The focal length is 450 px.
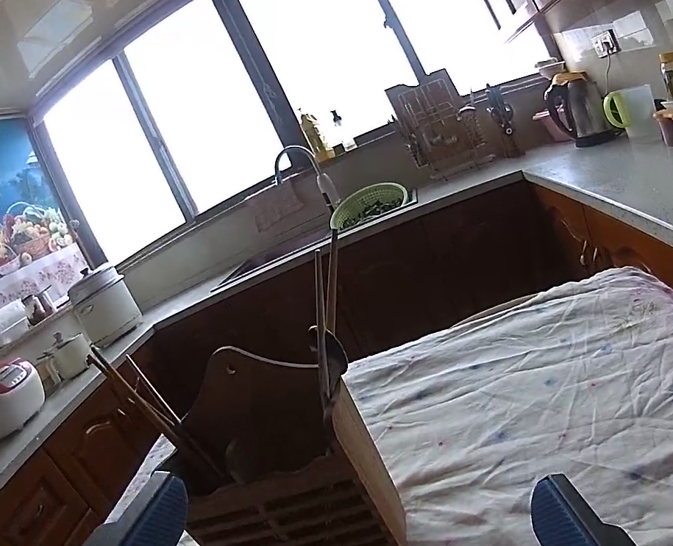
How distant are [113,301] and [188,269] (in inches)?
20.82

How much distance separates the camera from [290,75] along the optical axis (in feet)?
6.73

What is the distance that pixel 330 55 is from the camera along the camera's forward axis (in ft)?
6.55

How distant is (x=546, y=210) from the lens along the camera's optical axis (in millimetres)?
1192

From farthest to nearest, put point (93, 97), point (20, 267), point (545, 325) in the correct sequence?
point (93, 97) → point (20, 267) → point (545, 325)

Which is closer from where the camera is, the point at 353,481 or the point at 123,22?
the point at 353,481

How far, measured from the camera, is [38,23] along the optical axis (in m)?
1.50

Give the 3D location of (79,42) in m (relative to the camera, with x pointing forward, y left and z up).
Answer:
(1.951, 1.379, 1.315)

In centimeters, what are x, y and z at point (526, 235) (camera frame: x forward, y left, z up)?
(133.0, -58.7, 13.2)

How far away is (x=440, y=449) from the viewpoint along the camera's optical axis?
0.38 metres

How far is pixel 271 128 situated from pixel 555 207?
4.854ft

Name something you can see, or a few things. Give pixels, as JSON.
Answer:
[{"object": "wooden utensil holder", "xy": [302, 469]}]

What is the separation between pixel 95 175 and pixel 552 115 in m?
2.31

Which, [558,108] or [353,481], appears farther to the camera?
[558,108]

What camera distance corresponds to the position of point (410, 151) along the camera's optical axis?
1.70 meters

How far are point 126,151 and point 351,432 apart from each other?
95.88 inches

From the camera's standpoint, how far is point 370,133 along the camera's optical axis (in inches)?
78.71

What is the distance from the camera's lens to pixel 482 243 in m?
1.37
